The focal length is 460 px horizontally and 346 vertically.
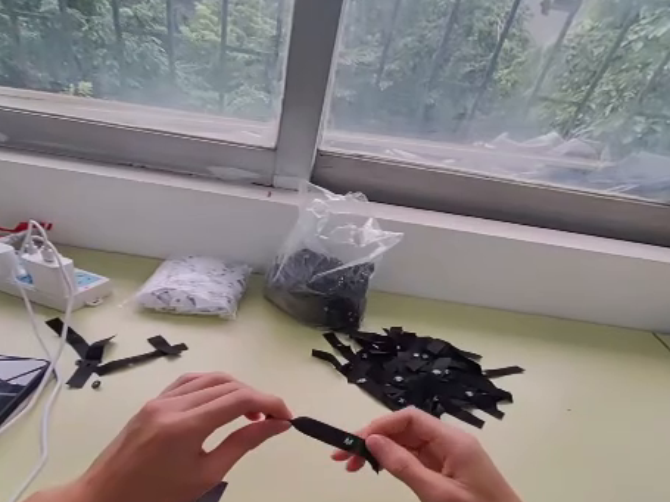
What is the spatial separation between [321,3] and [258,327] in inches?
18.47

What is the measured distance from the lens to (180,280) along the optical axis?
0.551 m

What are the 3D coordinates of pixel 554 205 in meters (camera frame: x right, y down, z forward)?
(0.318, -0.083, 0.686)

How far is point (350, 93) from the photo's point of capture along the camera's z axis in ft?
20.200

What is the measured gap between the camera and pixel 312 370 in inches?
18.56

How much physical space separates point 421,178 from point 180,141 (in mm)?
336

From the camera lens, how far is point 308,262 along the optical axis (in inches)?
18.91

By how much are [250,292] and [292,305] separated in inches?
3.63

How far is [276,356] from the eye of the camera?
0.488m

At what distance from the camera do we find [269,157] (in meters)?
0.660

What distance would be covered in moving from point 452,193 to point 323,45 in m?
0.281

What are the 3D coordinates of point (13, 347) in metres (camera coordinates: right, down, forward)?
(-0.315, 0.125, 0.438)

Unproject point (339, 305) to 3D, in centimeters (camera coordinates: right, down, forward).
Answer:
(0.6, 8.6, 54.0)

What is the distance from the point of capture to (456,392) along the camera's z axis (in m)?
0.450

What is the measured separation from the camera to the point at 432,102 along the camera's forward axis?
490.7cm

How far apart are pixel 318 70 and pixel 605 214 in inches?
18.73

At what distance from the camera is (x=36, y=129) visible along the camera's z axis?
26.30 inches
